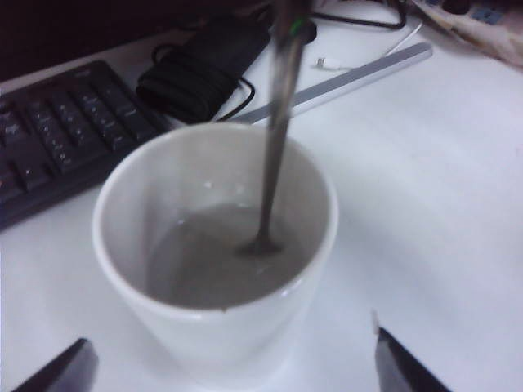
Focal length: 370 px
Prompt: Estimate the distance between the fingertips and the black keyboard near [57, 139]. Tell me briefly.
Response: Close to 25.8 centimeters.

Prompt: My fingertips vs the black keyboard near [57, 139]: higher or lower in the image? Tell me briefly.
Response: In the image, the fingertips appear lower than the black keyboard near [57, 139].

